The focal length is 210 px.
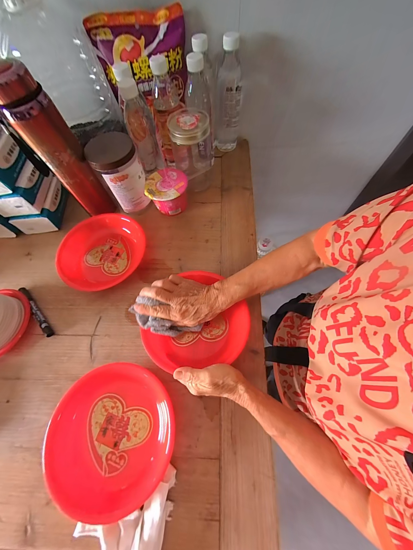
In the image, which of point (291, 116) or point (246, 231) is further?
point (291, 116)

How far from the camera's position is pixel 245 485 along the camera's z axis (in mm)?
307

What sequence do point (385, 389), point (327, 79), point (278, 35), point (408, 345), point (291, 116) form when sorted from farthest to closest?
point (291, 116) > point (327, 79) > point (278, 35) > point (385, 389) > point (408, 345)

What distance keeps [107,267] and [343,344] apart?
0.456m

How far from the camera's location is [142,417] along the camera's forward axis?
13.51 inches

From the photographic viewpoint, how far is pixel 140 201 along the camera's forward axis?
49.0 centimetres

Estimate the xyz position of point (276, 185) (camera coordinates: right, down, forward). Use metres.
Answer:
(0.289, -0.368, 0.844)

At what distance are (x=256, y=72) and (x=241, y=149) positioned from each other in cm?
16.1

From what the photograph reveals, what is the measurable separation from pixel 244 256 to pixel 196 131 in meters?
0.269

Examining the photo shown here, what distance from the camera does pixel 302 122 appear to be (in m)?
0.595

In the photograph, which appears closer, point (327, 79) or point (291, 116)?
point (327, 79)

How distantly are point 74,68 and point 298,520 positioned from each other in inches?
68.35

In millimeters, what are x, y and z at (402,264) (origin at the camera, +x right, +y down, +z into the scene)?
(202, -11, 211)

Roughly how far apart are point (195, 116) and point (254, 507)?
674 millimetres

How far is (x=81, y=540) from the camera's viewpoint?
29.2 centimetres

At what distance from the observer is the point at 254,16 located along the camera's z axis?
0.346m

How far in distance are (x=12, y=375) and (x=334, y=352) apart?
0.551 m

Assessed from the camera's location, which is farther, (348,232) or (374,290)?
(348,232)

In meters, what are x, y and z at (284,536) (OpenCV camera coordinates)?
(0.332, 1.110, 0.871)

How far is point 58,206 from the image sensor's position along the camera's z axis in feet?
1.696

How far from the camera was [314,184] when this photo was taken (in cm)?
82.4

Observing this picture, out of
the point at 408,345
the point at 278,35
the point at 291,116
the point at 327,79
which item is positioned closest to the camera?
the point at 408,345

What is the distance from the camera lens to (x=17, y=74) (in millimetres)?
294
